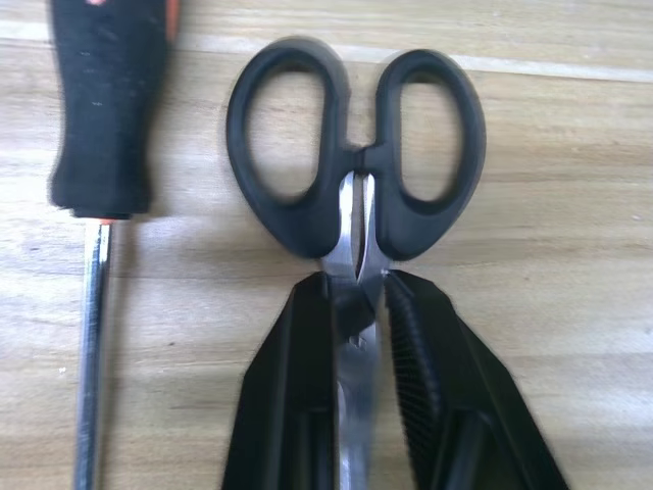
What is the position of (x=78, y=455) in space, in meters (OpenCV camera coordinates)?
(-0.063, 0.053, 0.101)

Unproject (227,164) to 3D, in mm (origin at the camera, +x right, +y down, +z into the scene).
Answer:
(-26, -22, 106)

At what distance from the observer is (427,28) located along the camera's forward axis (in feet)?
0.361

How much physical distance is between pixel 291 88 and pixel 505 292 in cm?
8.3

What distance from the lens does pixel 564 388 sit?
0.391ft

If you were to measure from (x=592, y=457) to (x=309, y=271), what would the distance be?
0.341 feet

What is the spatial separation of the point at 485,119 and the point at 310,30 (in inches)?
2.12

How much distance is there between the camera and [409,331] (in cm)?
7.7

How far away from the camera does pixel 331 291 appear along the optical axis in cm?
9.1

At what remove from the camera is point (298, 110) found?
0.350 ft

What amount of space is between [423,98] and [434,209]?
3.2 centimetres

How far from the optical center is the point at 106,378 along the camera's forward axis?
0.104m

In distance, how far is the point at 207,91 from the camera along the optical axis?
0.105 m

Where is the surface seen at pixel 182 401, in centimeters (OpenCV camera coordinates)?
(-3.8, 4.1, 10.7)

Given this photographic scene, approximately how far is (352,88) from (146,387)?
0.317 feet

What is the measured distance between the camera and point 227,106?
0.105m

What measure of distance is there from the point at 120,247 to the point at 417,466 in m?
0.086

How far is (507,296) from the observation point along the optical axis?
0.380 feet
